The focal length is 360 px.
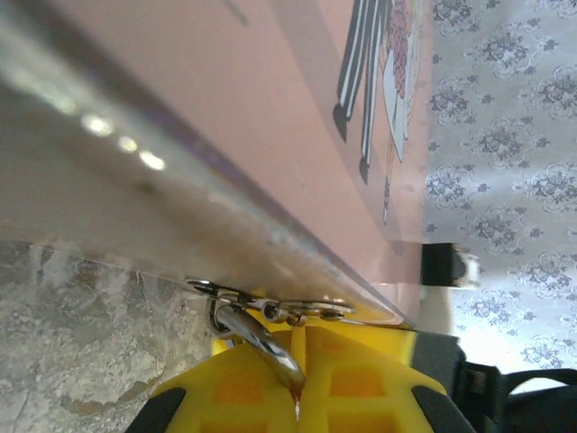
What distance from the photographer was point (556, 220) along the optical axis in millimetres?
451

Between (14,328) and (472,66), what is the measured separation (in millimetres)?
534

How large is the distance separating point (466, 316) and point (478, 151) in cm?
23.6

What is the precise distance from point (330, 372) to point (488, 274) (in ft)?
1.636

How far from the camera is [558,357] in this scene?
0.472 meters

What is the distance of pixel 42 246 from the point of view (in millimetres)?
93

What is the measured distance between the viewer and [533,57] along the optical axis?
434mm

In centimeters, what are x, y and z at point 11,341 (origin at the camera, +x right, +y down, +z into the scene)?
(-7.0, 3.1, 8.7)

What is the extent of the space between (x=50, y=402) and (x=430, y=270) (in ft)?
0.547

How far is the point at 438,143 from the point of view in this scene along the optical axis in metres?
0.491

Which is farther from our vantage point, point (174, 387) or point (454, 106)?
point (454, 106)

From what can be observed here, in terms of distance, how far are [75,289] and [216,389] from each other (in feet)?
0.201

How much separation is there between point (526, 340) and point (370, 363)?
0.534 metres

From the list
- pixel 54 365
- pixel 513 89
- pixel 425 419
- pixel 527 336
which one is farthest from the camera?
pixel 527 336

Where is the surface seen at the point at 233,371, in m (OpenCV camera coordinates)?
(-0.012, 0.032, 0.072)

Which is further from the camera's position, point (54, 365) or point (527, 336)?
point (527, 336)

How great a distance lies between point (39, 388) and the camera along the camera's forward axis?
0.094 metres

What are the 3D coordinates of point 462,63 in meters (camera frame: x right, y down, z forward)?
(0.225, -0.204, 0.465)

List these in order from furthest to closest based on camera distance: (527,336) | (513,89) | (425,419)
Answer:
(527,336) > (513,89) > (425,419)

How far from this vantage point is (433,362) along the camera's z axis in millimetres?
126

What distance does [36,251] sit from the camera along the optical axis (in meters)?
0.092

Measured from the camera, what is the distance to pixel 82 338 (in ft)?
0.342

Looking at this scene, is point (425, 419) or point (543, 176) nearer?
point (425, 419)
